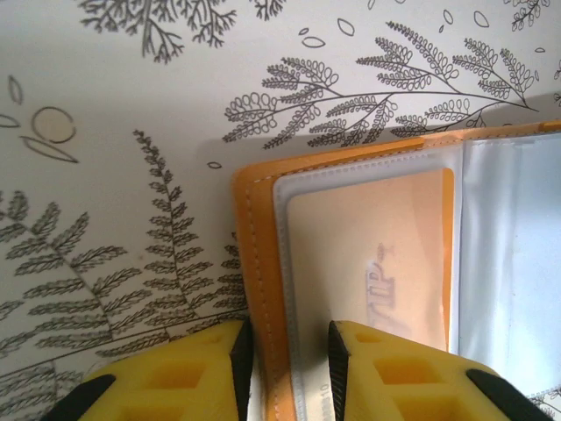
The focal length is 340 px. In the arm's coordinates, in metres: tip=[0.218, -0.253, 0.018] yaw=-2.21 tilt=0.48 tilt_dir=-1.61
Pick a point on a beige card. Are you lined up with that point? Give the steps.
Beige card: pixel (368, 264)
Spot straight below the gripper: (290, 336)
Gap right in the image ~ 0.023 m
Gap up in the image ~ 0.019 m
Image right, in the arm's axes = (cos(yaw), sin(yaw)) = (cos(-2.21), sin(-2.21)) = (-0.597, -0.803)
Image up, in the arm's axes = (-sin(yaw), cos(yaw)) = (0.803, -0.597)
Move = gap right * image right + gap up * image up = 0.023 * (-0.597, -0.803) + 0.019 * (0.803, -0.597) = (0.002, -0.030) m
Goal = tip + move = (0.218, -0.253) + (0.002, -0.030) = (0.220, -0.283) m
Length of the move = sqrt(0.002**2 + (-0.030)**2) = 0.030 m
Lined up (within 0.02 m)? 0.030 >= 0.02, so no
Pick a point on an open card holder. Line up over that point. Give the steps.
Open card holder: pixel (264, 264)
Spot straight below the gripper: (290, 336)
Gap right in the image ~ -0.007 m
Gap up in the image ~ 0.023 m
Image right, in the arm's axes = (cos(yaw), sin(yaw)) = (cos(-2.21), sin(-2.21)) = (-0.597, -0.803)
Image up, in the arm's axes = (-sin(yaw), cos(yaw)) = (0.803, -0.597)
Move = gap right * image right + gap up * image up = -0.007 * (-0.597, -0.803) + 0.023 * (0.803, -0.597) = (0.023, -0.008) m
Goal = tip + move = (0.218, -0.253) + (0.023, -0.008) = (0.241, -0.261) m
Length of the move = sqrt(0.023**2 + (-0.008)**2) = 0.024 m
Already lined up (within 0.02 m)? 0.024 >= 0.02, so no
